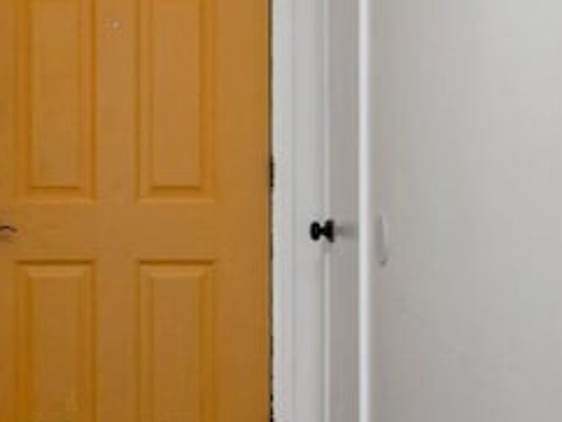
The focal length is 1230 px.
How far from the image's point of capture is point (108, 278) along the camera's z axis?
3.70m

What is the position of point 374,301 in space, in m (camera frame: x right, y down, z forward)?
(0.22, 0.22, 3.07)

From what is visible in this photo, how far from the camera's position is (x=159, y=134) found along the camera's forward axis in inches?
146

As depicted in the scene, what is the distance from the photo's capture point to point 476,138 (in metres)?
2.27

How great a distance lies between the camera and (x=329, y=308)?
360 cm

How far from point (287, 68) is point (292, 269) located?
0.61 metres

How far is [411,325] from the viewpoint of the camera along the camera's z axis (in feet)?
8.99

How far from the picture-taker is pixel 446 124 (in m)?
2.47

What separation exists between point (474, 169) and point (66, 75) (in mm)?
1736

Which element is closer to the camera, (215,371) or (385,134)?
(385,134)

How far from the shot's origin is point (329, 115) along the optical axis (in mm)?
3581

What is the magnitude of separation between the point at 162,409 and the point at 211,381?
6.7 inches

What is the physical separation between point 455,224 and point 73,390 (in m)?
1.69

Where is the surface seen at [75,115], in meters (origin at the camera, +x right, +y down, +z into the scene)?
(-0.62, -0.29, 3.68)

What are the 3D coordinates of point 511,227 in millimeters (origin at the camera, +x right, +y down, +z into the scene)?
(373, 26, 2091)

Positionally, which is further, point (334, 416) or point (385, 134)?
point (334, 416)

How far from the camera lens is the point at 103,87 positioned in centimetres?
369

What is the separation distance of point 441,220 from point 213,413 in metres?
1.48

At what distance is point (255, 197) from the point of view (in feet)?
12.3

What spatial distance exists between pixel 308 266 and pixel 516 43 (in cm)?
178
